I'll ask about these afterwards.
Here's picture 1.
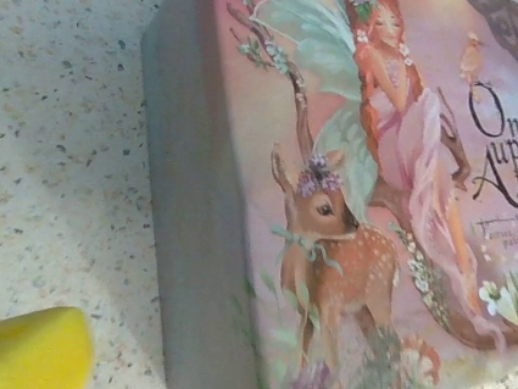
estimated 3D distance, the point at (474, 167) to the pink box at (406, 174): 1.7 inches
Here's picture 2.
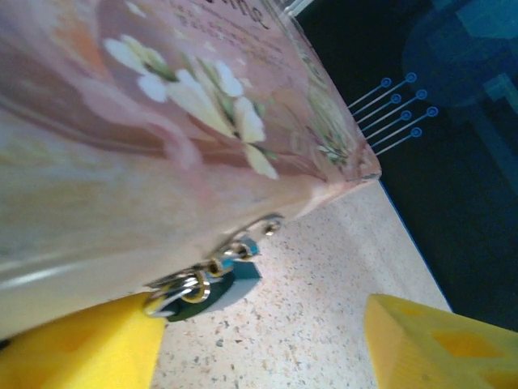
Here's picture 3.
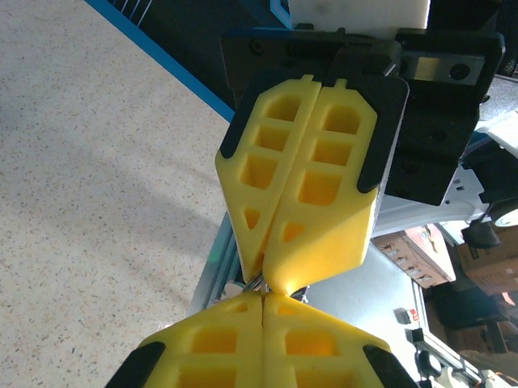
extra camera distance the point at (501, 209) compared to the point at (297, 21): 8.9 inches
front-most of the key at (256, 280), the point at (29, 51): the key at (256, 280)
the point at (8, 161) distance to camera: 13.8 inches
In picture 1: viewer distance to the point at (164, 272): 7.8 inches
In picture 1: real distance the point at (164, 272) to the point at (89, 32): 4.4 inches
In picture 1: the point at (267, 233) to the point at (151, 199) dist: 3.6 inches
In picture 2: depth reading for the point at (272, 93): 3.7 inches
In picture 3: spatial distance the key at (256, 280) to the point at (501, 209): 15.5 inches
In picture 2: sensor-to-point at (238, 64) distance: 3.3 inches
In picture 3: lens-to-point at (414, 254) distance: 31.5 inches
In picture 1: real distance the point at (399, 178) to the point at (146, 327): 4.6 inches
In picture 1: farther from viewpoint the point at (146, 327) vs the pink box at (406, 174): the point at (146, 327)
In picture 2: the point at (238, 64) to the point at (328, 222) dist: 9.2 inches
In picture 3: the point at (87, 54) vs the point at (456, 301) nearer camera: the point at (87, 54)
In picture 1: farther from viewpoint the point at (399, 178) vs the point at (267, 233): the point at (399, 178)
